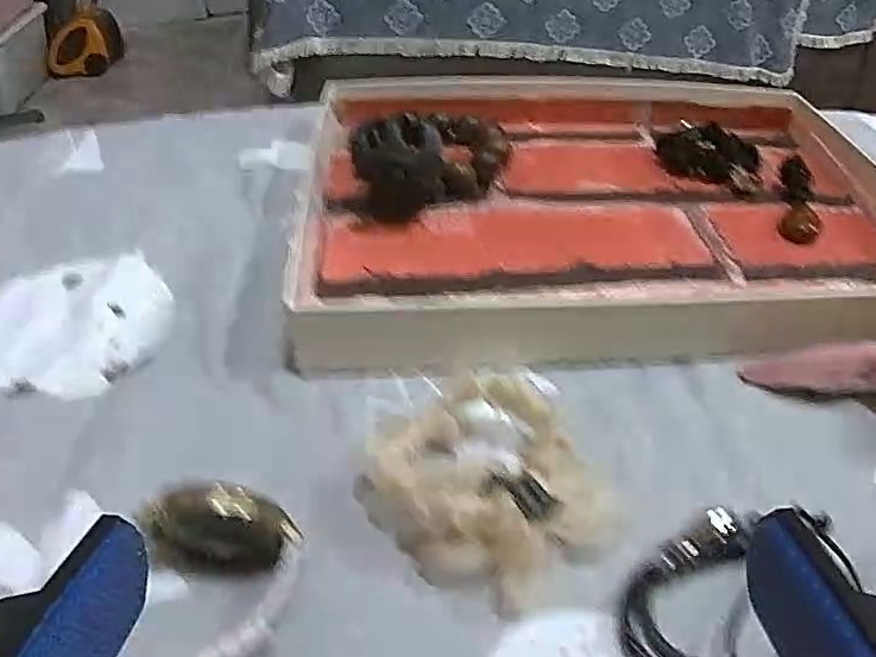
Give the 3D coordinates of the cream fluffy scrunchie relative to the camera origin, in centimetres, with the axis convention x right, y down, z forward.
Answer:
(-0.3, 5.0, 22.9)
